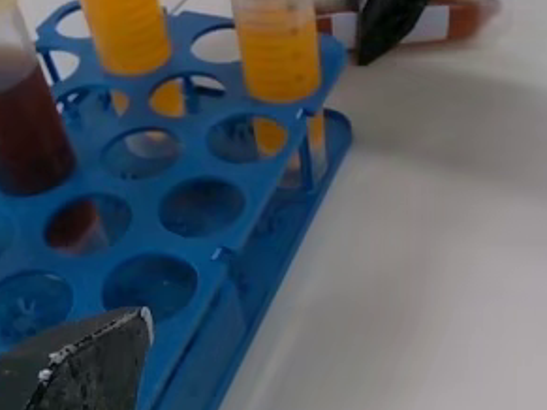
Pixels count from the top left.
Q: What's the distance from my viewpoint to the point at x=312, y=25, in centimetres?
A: 27.0cm
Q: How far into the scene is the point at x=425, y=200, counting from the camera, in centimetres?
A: 29.5cm
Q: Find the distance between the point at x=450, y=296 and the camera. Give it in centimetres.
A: 26.0cm
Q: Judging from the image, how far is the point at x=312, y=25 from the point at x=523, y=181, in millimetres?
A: 106mm
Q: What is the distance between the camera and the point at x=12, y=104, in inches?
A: 9.1in
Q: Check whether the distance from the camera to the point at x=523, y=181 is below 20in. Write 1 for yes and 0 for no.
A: 1
